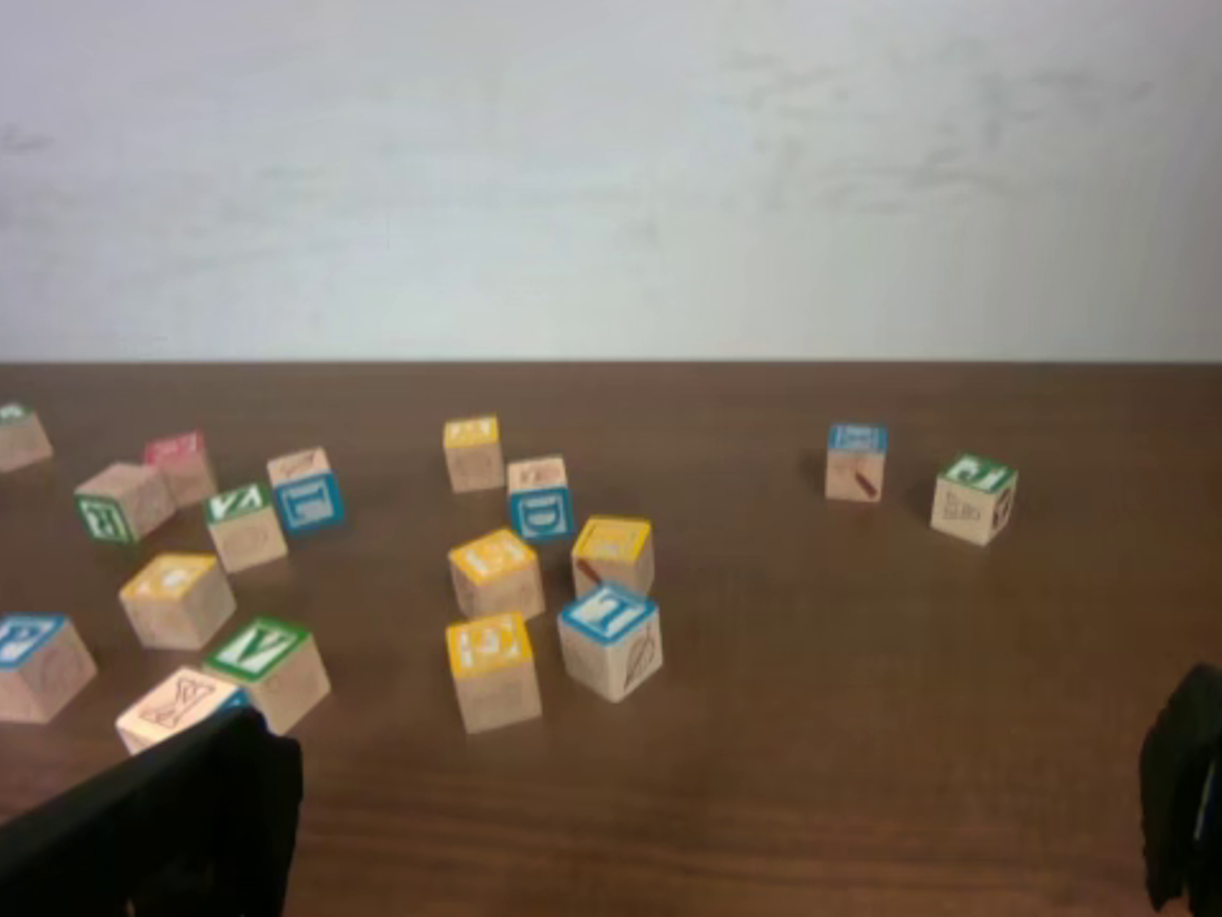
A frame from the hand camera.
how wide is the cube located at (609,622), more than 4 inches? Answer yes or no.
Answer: No.
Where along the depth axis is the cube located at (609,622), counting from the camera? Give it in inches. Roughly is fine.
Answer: 13
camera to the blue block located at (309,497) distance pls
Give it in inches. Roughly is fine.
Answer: 17
